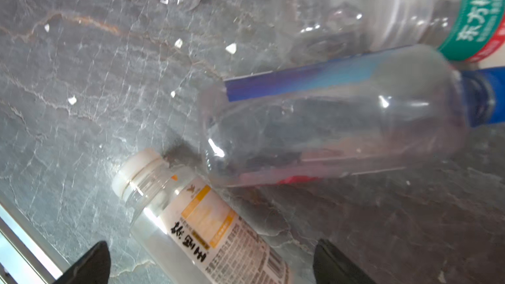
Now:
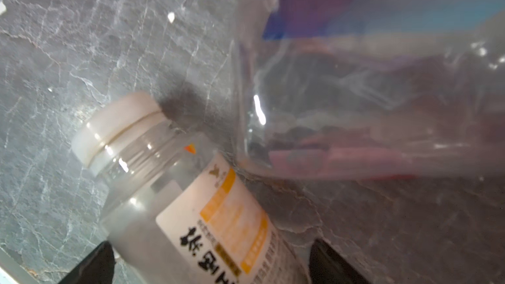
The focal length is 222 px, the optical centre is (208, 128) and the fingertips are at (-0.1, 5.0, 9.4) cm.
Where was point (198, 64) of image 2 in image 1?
[191, 121]
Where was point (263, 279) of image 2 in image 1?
[225, 251]
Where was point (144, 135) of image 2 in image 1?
[151, 173]
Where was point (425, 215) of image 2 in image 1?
[371, 216]
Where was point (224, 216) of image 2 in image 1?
[197, 214]
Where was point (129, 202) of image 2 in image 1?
[142, 213]
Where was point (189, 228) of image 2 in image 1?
[175, 222]
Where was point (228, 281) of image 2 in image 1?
[201, 253]
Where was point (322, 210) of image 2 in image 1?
[288, 217]
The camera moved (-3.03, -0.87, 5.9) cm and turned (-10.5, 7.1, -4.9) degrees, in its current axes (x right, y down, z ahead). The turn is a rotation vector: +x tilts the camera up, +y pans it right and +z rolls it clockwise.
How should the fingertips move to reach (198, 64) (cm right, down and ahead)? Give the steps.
Match in image 1: (191, 121)
Lens distortion: small
Without the rotation = (191, 121) rotated by (10.5, -7.1, 4.9) degrees = (165, 76)
Disparity in x = 165 - 198 = -33 px
Pixels from centre = 165 - 208 = -43 px
Depth = (focal length · move right - pixels from centre · move ahead) / disparity = (222 · (-3.03) - (-43) · 5.9) / (-33) = (-672.66 - (-253.7)) / (-33) = -418.96 / (-33) = 12.7 cm
Right of the camera ≈ -0.6 cm
Down from the camera ≈ -3.4 cm
From the fingertips = (right, down, depth) - fingertips = (-0.6, -3.4, 12.7) - (-0.1, 5.0, 9.4) = (-0.5, -8.4, 3.3) cm
Between the fingers? no
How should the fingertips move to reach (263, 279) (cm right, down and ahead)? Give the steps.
Match in image 1: (225, 251)
Lens distortion: small
Without the rotation = (225, 251) rotated by (10.5, -7.1, 4.9) degrees = (189, 202)
Disparity in y = 202 - 279 = -77 px
Pixels from centre = 202 - 128 = 74 px
Depth = (focal length · move down - pixels from centre · move ahead) / disparity = (222 · (-0.87) - 74 · 5.9) / (-77) = (-193.14 - 436.6) / (-77) = -629.74 / (-77) = 8.2 cm
Right of the camera ≈ 2.0 cm
Down from the camera ≈ 5.2 cm
From the fingertips = (right, down, depth) - fingertips = (2.0, 5.2, 8.2) - (-0.1, 5.0, 9.4) = (2.1, 0.2, -1.2) cm
Between the fingers? maybe
